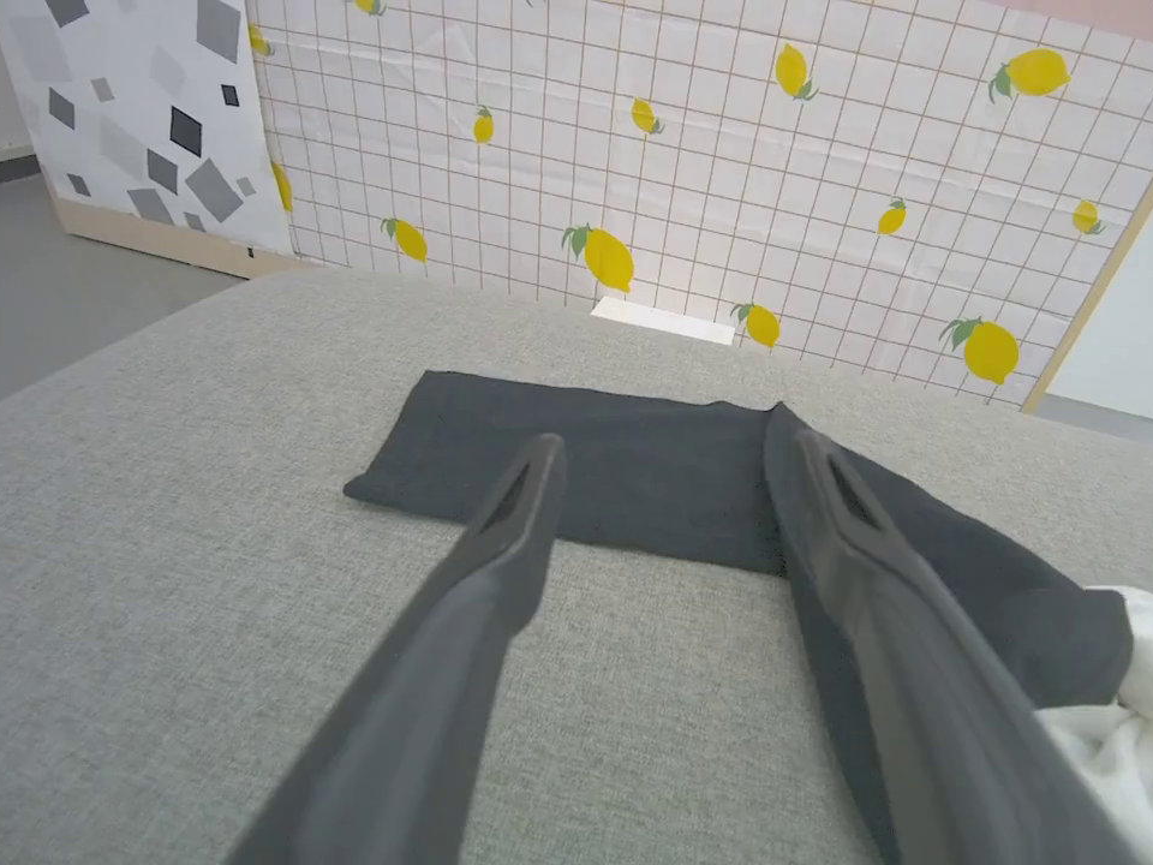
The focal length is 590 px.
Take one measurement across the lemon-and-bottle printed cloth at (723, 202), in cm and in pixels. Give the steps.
Actual size ~ 128.2 cm
Edges: (290, 202), (1137, 202)
Size in pixels = 1137 - 290 = 847 px
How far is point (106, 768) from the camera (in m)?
0.159
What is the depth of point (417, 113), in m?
0.880
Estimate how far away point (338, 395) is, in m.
0.311
